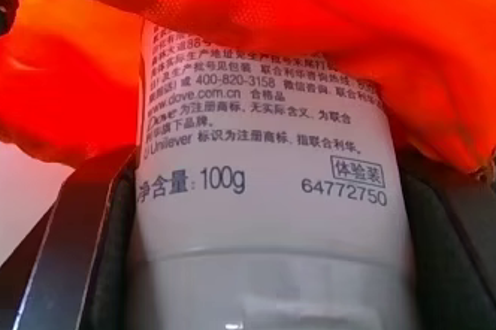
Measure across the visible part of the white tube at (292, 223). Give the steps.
Real size ≈ 3.3 cm
Opposite edges: (138, 214), (408, 231)
Size in pixels = √((408 − 138)² + (231 − 214)²) = 271 px
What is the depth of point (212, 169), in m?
0.069
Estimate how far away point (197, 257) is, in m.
0.066
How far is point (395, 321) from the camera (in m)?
0.066
